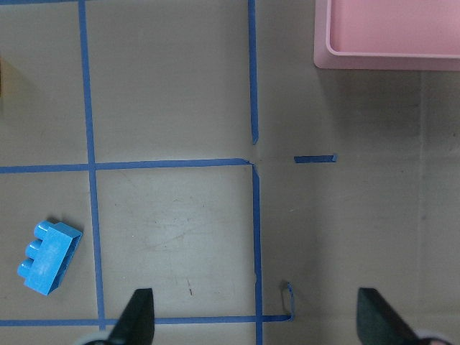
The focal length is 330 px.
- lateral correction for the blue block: left
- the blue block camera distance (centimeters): 47.0
